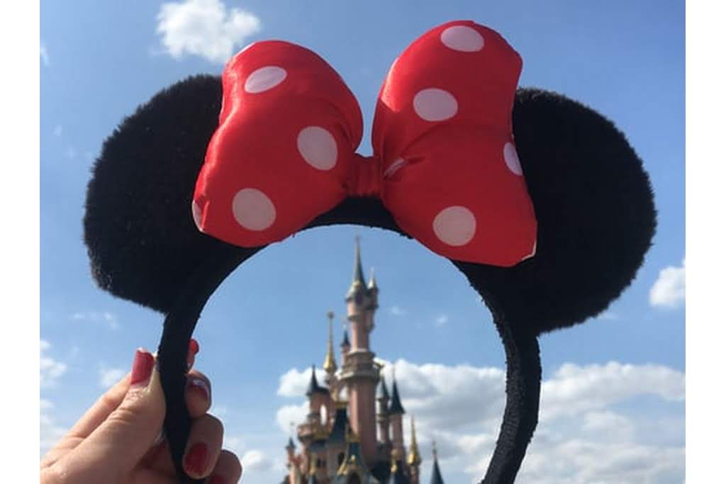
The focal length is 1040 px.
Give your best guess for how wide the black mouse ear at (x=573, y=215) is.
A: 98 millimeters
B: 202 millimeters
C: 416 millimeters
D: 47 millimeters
A
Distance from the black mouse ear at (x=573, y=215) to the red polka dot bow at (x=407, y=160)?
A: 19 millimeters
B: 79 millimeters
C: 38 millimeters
B
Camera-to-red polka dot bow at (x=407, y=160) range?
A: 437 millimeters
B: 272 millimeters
A
